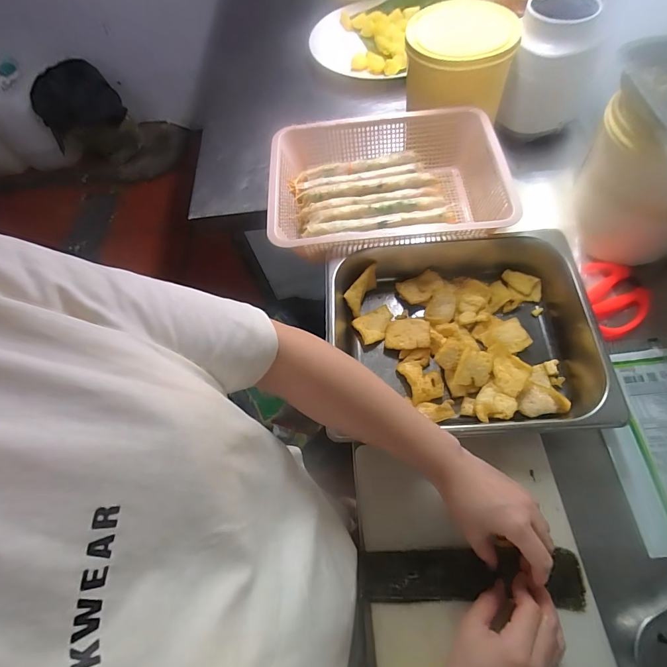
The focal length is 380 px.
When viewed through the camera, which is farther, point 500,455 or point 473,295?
point 473,295

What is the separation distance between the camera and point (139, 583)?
0.574 feet

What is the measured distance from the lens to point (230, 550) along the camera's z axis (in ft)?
0.707

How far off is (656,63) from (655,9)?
1.663 ft

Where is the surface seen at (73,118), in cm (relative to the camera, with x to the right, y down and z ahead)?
(-106.4, -89.4, 163.0)

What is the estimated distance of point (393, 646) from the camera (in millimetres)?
355

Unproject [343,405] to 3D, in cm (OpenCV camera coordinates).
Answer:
(1.1, 6.3, 33.2)

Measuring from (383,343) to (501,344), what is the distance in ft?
0.505

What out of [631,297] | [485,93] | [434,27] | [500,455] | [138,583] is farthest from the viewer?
[485,93]

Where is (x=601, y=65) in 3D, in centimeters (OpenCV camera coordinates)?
(43.2, -42.9, 56.3)

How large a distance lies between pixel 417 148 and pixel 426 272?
0.855ft

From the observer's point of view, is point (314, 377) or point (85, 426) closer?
point (85, 426)

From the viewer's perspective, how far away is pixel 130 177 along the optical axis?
1.804 m

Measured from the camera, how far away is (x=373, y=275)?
52.4cm

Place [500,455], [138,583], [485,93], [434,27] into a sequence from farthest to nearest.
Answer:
[485,93], [434,27], [500,455], [138,583]

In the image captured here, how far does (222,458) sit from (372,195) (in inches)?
17.91

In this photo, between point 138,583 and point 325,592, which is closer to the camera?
point 138,583

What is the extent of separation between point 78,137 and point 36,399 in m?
1.968

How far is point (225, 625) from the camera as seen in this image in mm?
189

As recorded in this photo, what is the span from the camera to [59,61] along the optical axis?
1.624 meters

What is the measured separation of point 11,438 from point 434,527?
0.367 m

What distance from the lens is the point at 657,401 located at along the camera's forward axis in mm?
427

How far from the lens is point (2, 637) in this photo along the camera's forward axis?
13.9cm
